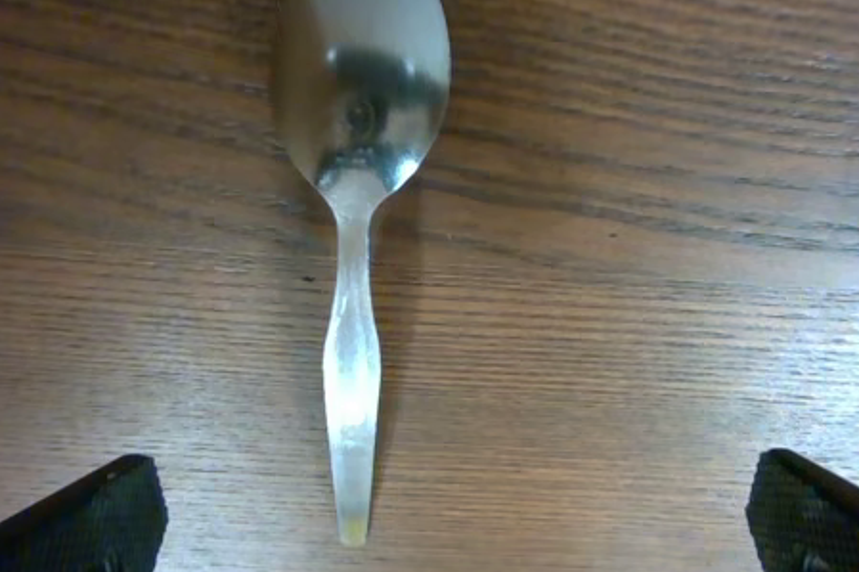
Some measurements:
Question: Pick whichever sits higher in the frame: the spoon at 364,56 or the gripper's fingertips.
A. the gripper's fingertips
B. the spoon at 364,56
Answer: B.

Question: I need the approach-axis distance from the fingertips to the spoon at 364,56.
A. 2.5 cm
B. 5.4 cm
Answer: A.

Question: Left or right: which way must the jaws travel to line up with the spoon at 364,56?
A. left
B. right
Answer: A.

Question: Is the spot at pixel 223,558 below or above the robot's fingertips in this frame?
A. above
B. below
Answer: B.

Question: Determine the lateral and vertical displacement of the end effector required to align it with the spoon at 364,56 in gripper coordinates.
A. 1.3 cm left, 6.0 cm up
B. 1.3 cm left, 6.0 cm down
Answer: A.

